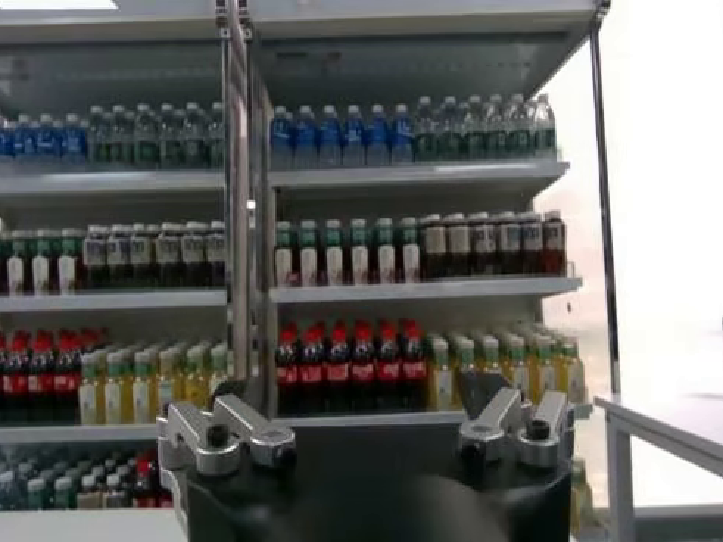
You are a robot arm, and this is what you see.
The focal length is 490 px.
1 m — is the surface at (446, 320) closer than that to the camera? No
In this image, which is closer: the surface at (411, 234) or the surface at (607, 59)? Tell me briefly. It looks like the surface at (411, 234) is nearer.
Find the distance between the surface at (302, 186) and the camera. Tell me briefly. It's 1.44 m away.
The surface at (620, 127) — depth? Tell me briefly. Its depth is about 1.97 m.
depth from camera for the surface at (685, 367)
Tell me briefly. 1.94 m from the camera.
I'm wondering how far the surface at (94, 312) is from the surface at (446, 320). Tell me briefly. That's roughly 1.20 m.
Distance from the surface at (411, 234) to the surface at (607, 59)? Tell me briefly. It comes to 1.26 m.
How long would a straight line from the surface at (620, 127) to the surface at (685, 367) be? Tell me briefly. Roughly 0.98 m in a straight line.
